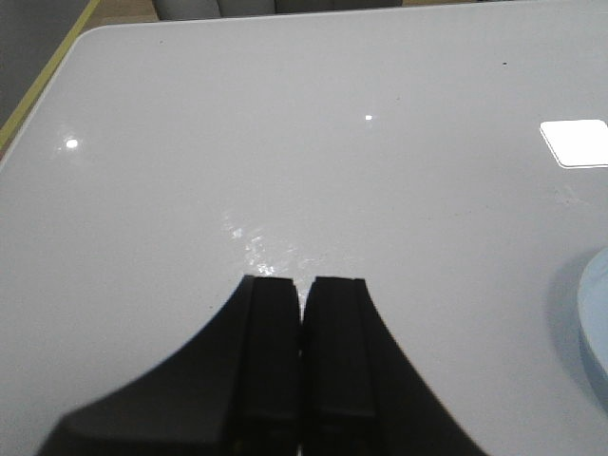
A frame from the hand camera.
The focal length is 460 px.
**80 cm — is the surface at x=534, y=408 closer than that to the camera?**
yes

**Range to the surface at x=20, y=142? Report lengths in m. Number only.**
0.568

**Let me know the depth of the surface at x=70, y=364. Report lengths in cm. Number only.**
36.8

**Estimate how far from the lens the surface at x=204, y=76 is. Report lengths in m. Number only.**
0.648

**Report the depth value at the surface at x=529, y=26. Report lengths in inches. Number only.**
27.3

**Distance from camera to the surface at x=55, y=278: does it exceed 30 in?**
no

